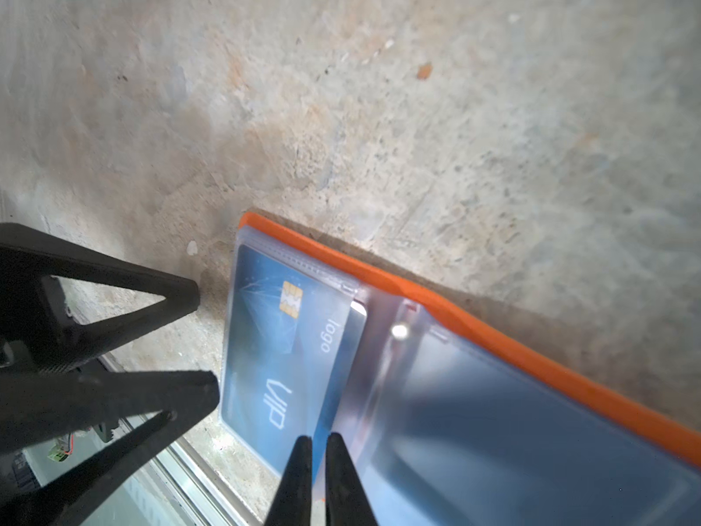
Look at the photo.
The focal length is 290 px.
Looking through the camera, pixel (395, 263) is about 0.093 m away.
Looking at pixel (268, 239) and pixel (185, 330), the one further back is pixel (185, 330).
From where the picture was taken, pixel (452, 453) is about 0.086 m away.
Comparing pixel (352, 184) with pixel (614, 307), the object at greater depth is pixel (352, 184).
The range from the camera to pixel (121, 463) is 0.079 m.
